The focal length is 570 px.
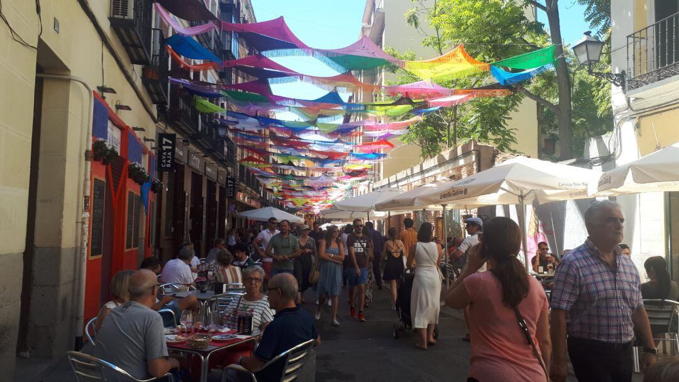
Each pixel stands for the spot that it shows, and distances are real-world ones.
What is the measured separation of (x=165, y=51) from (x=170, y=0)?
265cm

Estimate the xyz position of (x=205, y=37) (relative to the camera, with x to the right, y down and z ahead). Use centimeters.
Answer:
(-440, -505, 1870)

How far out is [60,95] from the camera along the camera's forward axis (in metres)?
6.73

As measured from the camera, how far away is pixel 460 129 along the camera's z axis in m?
25.4

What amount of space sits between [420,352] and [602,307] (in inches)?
180

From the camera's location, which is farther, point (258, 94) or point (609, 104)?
point (609, 104)

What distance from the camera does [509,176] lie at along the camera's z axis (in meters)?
8.07

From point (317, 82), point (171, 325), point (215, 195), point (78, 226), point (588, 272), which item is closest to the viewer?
point (588, 272)

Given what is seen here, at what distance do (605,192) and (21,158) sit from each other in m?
7.05

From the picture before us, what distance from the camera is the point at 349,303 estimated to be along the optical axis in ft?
37.0

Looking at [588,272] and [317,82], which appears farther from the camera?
[317,82]

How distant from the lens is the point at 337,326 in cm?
966

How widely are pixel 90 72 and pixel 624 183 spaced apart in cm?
698

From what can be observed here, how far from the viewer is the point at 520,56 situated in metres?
9.94

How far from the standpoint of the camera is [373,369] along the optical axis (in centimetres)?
679

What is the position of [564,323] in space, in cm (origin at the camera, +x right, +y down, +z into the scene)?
(135, 79, 341)

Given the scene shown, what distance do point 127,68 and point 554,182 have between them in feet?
24.5

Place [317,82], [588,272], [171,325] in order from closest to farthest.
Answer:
[588,272] → [171,325] → [317,82]

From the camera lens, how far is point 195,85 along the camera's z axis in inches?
465

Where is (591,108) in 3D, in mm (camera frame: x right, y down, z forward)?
(13960, -4566, 31500)

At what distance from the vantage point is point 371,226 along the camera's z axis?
16906 mm

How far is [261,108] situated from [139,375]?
9.54 m

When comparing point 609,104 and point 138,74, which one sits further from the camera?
point 609,104
